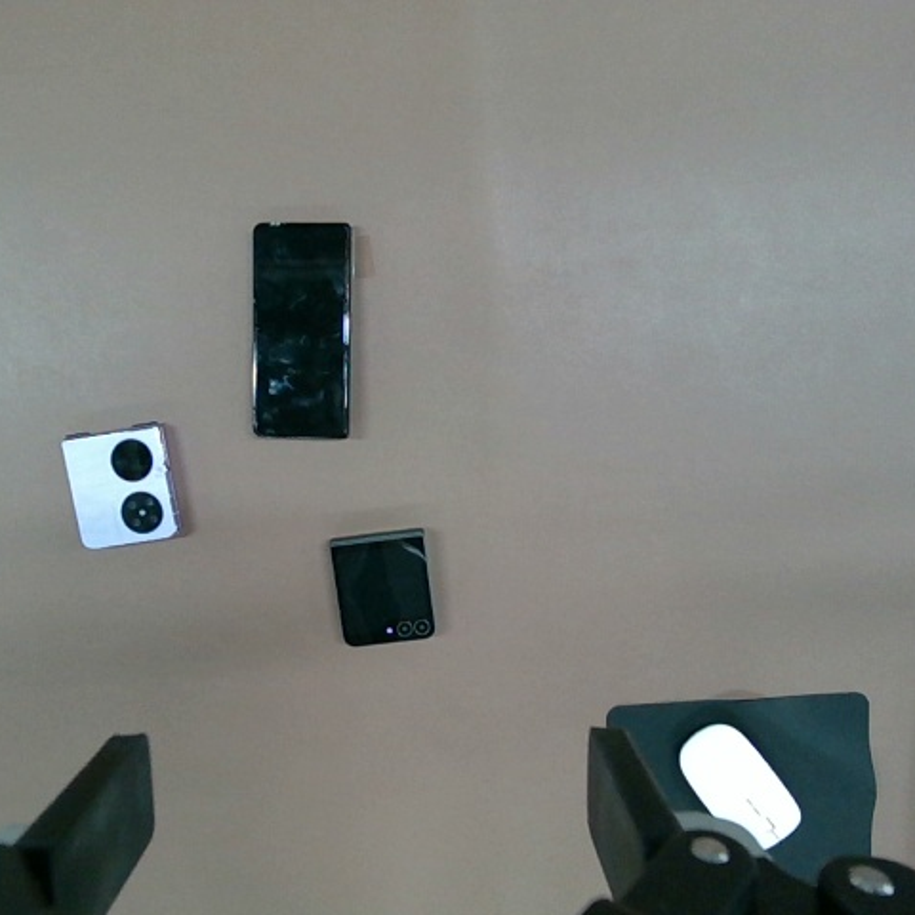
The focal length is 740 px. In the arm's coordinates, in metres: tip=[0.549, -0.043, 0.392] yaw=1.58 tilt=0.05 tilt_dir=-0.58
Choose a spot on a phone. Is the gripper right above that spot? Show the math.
Phone: pixel (302, 258)
Going straight down, the gripper lands at: (420, 481)
Gap right in the picture ≈ -0.082 m
Gap up in the picture ≈ 0.167 m
Picture right, in the arm's axes = (cos(yaw), sin(yaw)) = (cos(1.58), sin(1.58)) = (-0.009, 1.000)
Picture up, in the arm's axes = (-sin(yaw), cos(yaw)) = (-1.000, -0.009)
Move = gap right × picture right + gap up × picture up = -0.082 × (-0.009, 1.000) + 0.167 × (-1.000, -0.009) = (-0.166, -0.084) m
New position = tip + move = (0.549, -0.043) + (-0.166, -0.084) = (0.383, -0.127) m
Length of the move = √((-0.166)² + (-0.084)²) = 0.186 m
Lined up (within 0.02 m)? 0.186 ≥ 0.02, so no
